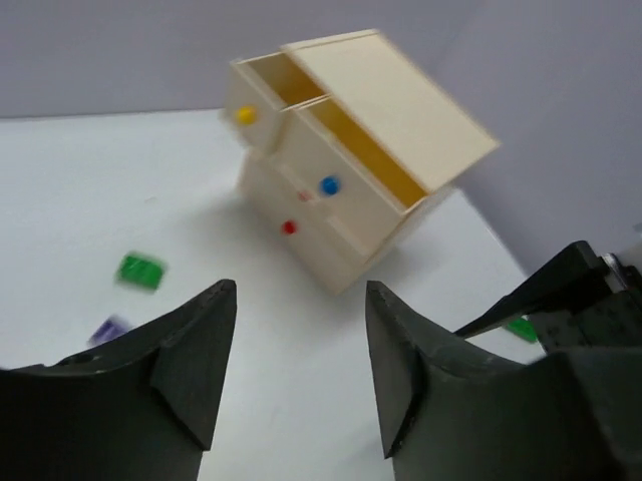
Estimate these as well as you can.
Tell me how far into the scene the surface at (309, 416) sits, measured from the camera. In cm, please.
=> The distance between the lens and the surface at (309, 416) is 46.2 cm.
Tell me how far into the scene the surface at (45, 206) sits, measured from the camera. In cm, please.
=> The distance between the lens and the surface at (45, 206) is 48.4 cm.
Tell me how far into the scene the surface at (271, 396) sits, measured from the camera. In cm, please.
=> The distance between the lens and the surface at (271, 396) is 45.9 cm.
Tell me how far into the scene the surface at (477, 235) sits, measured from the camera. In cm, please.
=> The distance between the lens and the surface at (477, 235) is 75.0 cm.
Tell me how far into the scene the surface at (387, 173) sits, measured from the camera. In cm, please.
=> The distance between the lens and the surface at (387, 173) is 43.0 cm.
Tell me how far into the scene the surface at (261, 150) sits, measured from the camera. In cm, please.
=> The distance between the lens and the surface at (261, 150) is 41.7 cm.
